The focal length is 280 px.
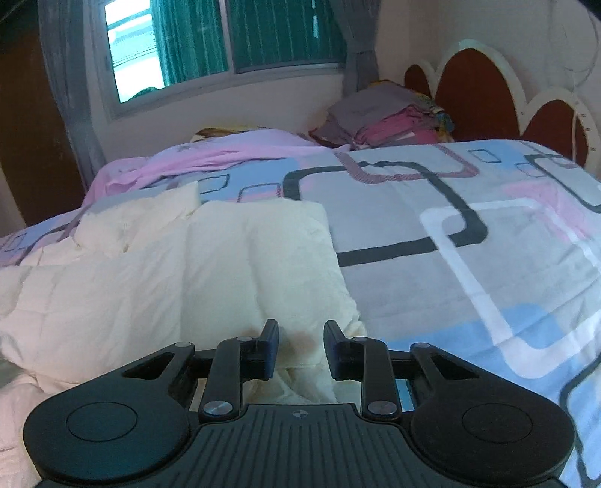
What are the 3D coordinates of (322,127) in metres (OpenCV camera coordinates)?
(0.115, -0.774, 1.513)

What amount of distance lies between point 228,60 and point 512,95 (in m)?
1.51

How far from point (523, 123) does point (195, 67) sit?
173.4 centimetres

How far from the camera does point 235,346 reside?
3.55 inches

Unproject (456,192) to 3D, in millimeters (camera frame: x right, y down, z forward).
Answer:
(217, -94, 346)

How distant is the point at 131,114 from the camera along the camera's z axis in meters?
1.33

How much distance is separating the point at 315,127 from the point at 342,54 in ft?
1.73

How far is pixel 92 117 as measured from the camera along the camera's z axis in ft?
4.07

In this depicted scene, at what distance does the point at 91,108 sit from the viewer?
47.33 inches

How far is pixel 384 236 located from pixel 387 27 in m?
1.79

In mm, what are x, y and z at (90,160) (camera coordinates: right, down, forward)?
(-1314, -614, 1295)

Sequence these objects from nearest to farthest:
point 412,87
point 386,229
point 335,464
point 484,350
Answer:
point 335,464 → point 484,350 → point 386,229 → point 412,87

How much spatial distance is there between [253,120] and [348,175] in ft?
4.55

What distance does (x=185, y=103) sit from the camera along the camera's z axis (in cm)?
138.9

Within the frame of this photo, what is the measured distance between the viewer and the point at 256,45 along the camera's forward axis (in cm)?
130.6

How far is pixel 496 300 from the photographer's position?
7.82 inches

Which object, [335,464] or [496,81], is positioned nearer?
[335,464]

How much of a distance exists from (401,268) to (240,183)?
0.29 meters

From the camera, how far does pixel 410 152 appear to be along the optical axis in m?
0.47

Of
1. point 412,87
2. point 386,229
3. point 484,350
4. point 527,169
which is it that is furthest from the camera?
point 412,87

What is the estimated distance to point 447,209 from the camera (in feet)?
1.03

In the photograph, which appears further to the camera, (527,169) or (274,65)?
(274,65)

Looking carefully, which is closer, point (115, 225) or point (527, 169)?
point (115, 225)
